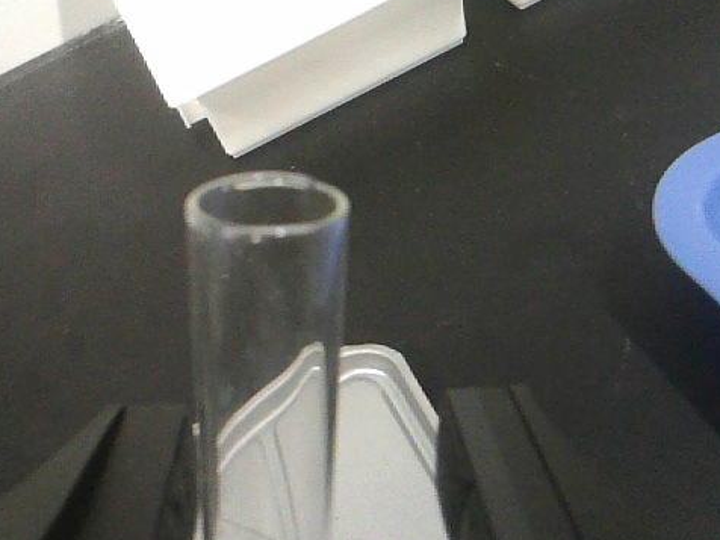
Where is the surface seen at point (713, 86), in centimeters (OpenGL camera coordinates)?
(13.8, 7.2, -30.3)

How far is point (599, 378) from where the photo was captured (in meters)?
0.235

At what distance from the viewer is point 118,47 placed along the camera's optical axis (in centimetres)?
46.4

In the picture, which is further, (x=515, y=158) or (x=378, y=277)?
(x=515, y=158)

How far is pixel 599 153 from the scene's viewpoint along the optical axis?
0.972 feet

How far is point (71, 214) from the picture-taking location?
36.4 cm

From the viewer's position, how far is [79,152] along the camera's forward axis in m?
0.399

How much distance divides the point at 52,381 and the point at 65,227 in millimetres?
94

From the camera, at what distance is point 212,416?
9.4 centimetres

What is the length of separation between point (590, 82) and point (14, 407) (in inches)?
10.77

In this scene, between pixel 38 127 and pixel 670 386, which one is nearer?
pixel 670 386

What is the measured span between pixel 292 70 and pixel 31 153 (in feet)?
0.583

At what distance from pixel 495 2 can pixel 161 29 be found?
174 mm

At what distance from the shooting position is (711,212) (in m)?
0.233

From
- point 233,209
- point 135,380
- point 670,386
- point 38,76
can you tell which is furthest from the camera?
point 38,76

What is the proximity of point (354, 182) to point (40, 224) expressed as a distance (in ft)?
0.541

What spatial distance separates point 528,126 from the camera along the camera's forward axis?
0.317 metres

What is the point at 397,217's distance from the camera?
11.91 inches

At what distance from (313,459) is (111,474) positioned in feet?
0.088

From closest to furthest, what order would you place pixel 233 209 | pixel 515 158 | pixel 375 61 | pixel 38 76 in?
pixel 233 209 < pixel 515 158 < pixel 375 61 < pixel 38 76

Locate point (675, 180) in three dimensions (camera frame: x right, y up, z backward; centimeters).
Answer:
(9.7, 2.8, -23.7)

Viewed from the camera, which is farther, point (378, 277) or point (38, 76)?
point (38, 76)

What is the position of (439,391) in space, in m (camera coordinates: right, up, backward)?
(0.026, -0.040, -0.248)
